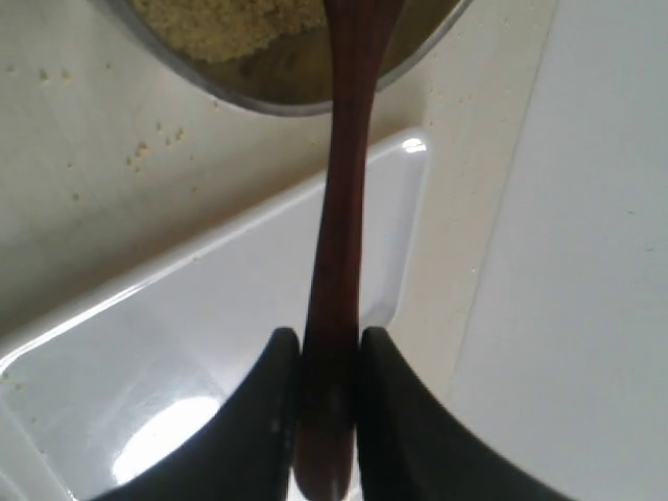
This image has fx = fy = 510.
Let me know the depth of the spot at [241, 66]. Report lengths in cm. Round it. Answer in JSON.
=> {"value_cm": 13}
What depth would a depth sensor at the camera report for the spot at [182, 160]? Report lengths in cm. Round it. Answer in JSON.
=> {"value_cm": 19}
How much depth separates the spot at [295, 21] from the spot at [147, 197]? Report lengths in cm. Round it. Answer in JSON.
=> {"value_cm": 5}
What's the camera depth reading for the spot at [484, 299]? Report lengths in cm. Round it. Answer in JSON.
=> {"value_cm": 59}
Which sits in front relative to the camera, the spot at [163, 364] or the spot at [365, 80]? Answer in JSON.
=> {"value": "spot at [365, 80]"}
